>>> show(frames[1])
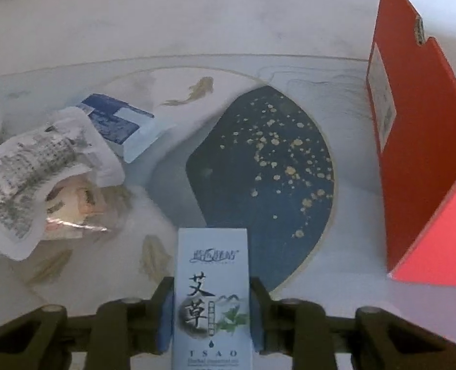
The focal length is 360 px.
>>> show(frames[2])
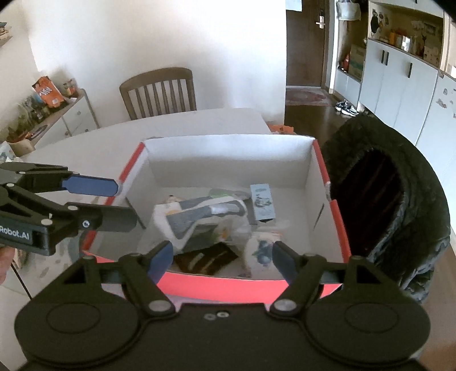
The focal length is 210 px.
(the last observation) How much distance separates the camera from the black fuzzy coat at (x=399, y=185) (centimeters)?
~35.0 cm
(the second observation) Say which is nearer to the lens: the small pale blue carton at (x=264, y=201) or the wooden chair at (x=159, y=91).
The small pale blue carton
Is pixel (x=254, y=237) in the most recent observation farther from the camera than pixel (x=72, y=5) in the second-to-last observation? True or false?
False
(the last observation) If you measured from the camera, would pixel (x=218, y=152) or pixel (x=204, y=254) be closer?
Pixel (x=204, y=254)
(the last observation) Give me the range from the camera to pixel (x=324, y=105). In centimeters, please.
~225.7 cm
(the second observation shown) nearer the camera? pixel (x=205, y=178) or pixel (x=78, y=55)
Pixel (x=205, y=178)
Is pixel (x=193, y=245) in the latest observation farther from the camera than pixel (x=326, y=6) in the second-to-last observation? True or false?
False
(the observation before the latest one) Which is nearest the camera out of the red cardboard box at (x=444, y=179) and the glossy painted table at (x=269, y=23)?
The red cardboard box
